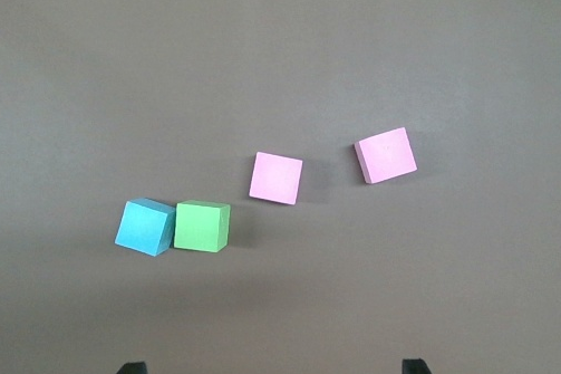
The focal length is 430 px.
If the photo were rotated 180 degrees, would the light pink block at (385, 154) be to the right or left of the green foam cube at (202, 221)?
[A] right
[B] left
[B]
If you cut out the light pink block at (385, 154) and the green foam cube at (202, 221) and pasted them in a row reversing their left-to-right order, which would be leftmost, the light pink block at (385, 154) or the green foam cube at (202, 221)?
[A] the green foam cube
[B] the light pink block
[B]
